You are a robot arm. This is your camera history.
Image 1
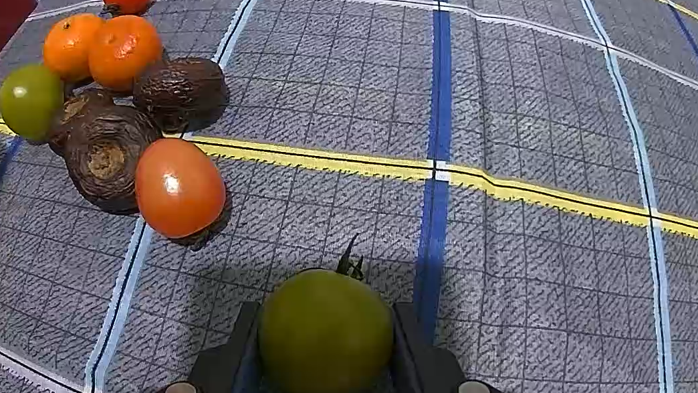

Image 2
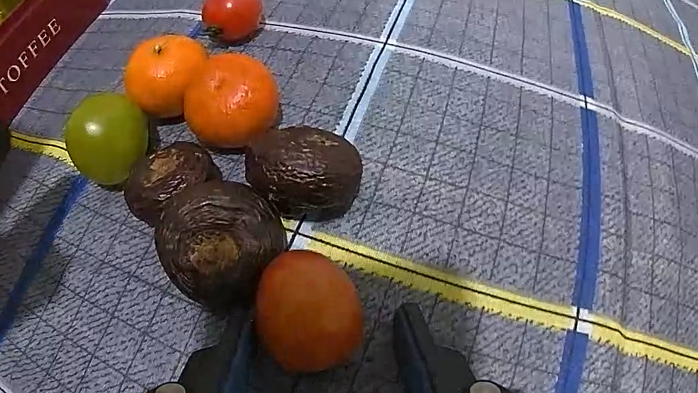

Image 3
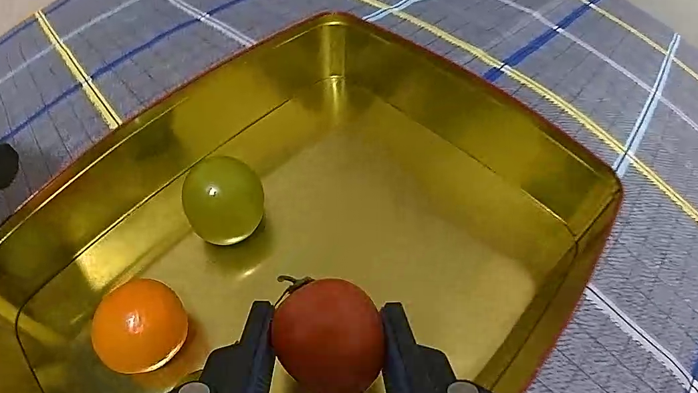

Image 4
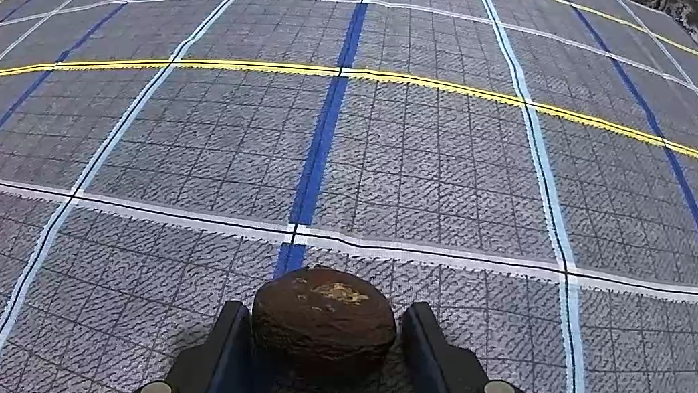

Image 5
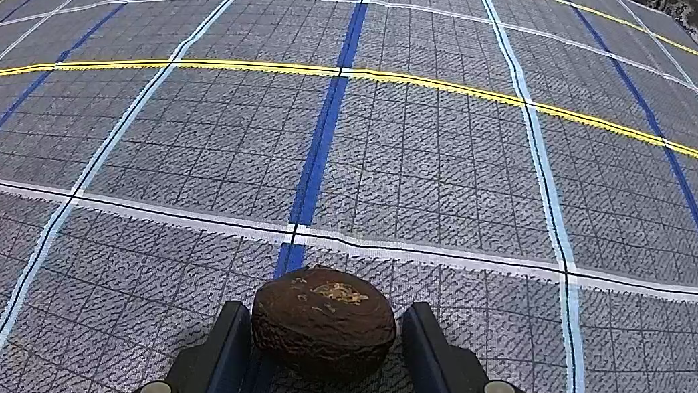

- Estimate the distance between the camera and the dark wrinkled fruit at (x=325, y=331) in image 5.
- About 100 mm.
